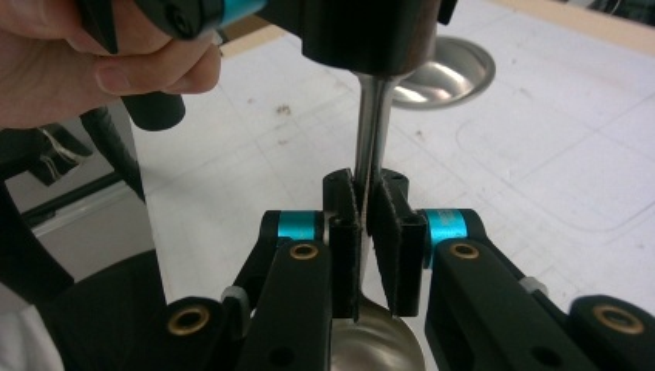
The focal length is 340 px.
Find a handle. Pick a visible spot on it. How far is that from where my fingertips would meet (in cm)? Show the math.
Where the fingertips would meet: pixel (353, 204), depth ≈ 11.2 cm
Handle: pixel (155, 108), depth ≈ 16.0 cm
Ahead = object depth − fingertip depth = 16.0 − 11.2 = 4.8 cm
Right of the fingertips ≈ -9.1 cm
Down from the fingertips ≈ -4.3 cm
Distance = √(ahead² + right² + down²) = √(4.8² + (-9.1)² + (-4.3)²) = 11.2 cm
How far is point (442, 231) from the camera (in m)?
0.072
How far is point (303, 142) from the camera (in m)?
0.343
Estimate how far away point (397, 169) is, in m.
0.298
